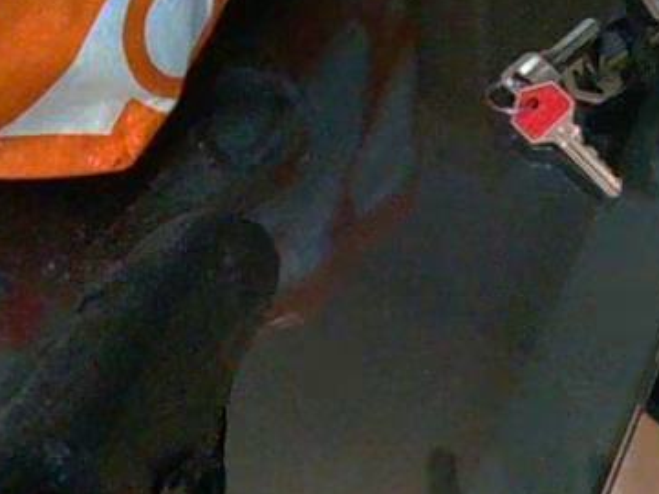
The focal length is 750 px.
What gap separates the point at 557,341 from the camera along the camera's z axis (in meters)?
0.252

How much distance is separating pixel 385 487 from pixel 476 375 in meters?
0.047

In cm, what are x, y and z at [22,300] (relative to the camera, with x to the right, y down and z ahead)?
(-11.4, 2.0, 30.0)

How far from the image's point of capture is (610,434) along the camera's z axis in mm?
239

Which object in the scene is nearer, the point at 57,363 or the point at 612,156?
the point at 57,363

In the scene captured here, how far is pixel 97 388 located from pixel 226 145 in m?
0.243

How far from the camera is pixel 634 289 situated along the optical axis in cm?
25.1

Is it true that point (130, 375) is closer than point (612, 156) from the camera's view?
Yes

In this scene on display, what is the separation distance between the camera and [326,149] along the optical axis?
0.293 m

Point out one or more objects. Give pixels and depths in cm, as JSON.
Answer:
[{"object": "red-capped key", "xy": [540, 114], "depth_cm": 26.8}]

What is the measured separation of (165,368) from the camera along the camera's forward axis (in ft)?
0.245

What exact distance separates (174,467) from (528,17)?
26.1 centimetres

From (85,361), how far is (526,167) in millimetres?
228

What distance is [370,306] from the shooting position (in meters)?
0.270

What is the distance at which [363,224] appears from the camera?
11.02 inches

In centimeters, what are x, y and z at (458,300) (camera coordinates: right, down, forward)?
(4.6, 1.9, 26.3)

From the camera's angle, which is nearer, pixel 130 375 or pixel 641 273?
pixel 130 375

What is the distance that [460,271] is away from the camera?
266 mm
